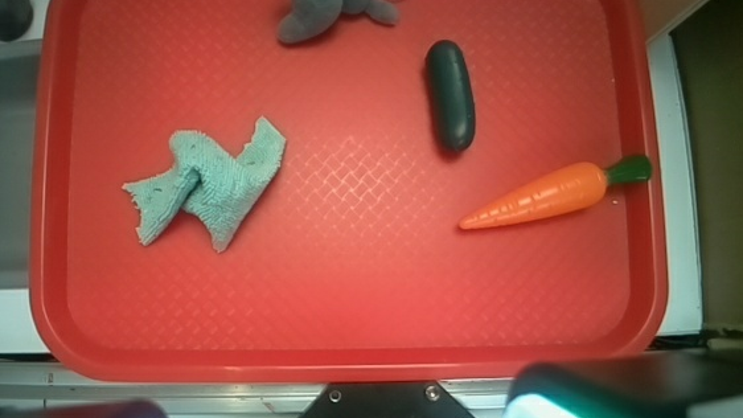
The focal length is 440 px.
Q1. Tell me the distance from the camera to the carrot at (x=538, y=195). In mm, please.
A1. Around 266 mm

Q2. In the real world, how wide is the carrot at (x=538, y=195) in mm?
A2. Around 26 mm

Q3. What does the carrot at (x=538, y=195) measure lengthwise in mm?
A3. Around 131 mm

